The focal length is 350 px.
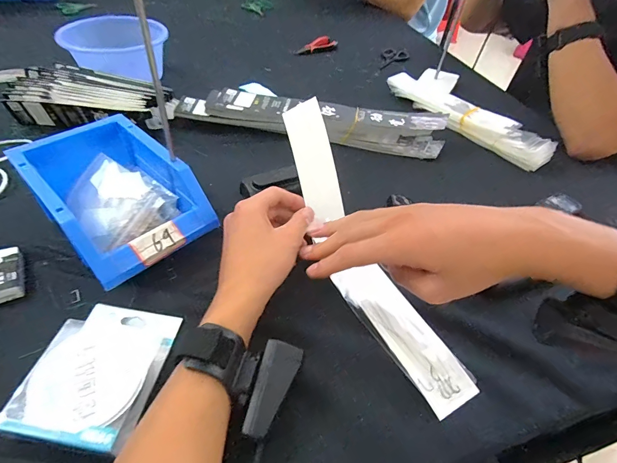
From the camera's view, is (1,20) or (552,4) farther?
(1,20)

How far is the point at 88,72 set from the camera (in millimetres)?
567

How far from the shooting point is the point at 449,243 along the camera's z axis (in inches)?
10.19

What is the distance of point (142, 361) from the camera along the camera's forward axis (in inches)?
11.33

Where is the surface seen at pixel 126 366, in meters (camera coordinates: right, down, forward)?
(-0.143, 0.106, 0.279)

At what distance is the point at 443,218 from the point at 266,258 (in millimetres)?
148

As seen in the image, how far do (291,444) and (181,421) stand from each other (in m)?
0.17

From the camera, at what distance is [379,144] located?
0.54 meters

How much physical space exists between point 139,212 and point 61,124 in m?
0.28

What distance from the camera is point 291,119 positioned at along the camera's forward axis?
369 mm

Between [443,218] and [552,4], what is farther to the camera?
[552,4]

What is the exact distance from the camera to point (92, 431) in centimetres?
24.4

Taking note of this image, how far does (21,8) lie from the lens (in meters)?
0.79

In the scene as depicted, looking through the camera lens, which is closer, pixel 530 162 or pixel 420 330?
pixel 420 330

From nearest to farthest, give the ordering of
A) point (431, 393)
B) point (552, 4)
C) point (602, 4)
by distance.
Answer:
point (431, 393) < point (552, 4) < point (602, 4)

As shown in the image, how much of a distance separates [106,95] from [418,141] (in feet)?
1.53

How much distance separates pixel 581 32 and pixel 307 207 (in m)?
0.50

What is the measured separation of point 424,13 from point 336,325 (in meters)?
1.14

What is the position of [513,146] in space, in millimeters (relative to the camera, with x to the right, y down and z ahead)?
(313, -130, 543)

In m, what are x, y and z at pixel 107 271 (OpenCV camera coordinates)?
(-0.178, 0.035, 0.314)

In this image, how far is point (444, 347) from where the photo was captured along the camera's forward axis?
32.0cm

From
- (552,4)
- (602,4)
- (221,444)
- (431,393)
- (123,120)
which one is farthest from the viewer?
(602,4)

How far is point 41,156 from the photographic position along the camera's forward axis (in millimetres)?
361
